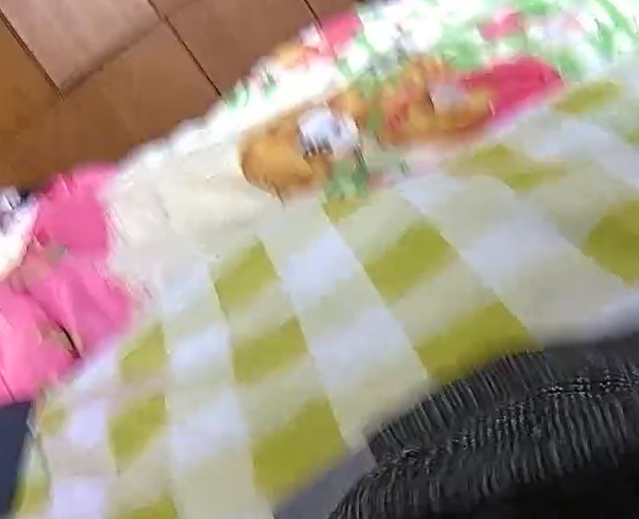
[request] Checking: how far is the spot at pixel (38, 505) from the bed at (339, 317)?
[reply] Somewhere around 256mm.
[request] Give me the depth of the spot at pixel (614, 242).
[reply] Maybe 349mm.
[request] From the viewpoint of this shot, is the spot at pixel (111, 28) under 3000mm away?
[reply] yep
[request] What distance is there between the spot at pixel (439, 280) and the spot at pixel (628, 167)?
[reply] approx 138mm
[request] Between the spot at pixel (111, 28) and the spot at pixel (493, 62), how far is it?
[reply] Close to 1736mm.
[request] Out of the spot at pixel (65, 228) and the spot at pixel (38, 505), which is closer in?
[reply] The closer one is the spot at pixel (38, 505).
